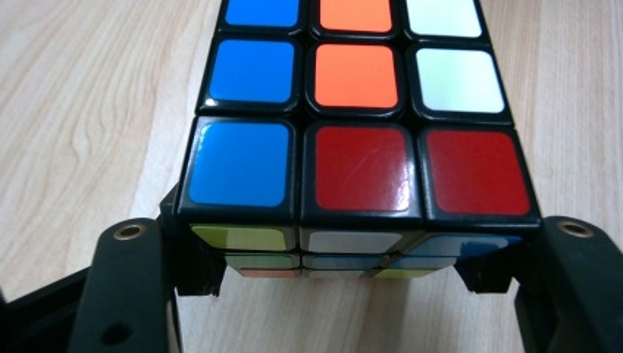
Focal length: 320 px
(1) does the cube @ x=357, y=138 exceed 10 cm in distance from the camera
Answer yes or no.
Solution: No.
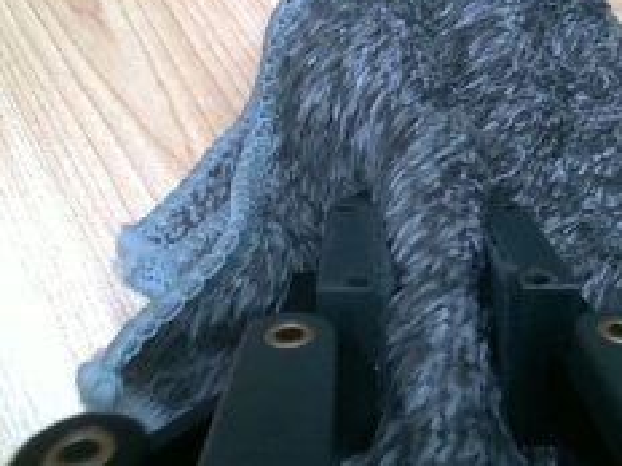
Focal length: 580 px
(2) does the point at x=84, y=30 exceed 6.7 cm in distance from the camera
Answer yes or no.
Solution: Yes.
